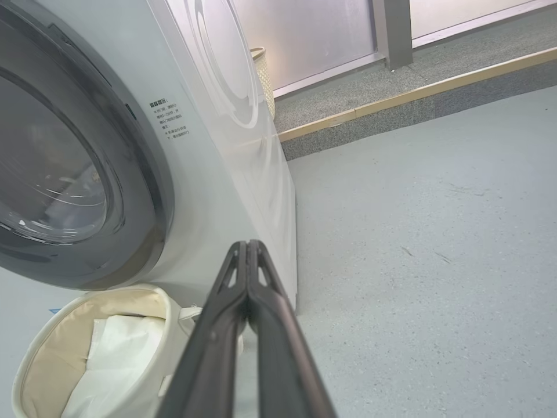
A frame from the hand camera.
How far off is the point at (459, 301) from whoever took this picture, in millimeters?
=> 543
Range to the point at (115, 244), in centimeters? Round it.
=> 43
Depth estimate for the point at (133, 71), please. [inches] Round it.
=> 12
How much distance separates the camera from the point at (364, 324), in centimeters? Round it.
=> 56
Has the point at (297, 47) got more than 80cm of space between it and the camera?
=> yep
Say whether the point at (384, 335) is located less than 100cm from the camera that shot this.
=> yep
